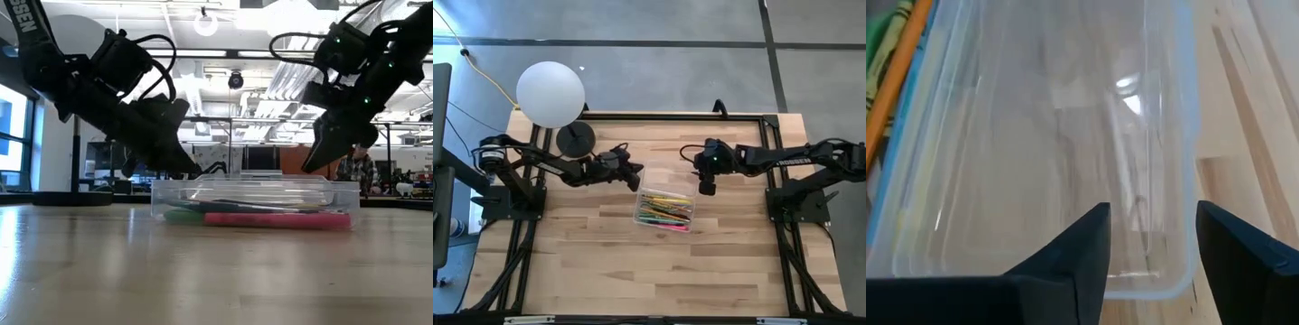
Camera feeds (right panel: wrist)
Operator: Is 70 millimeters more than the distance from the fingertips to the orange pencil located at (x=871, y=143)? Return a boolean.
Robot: False
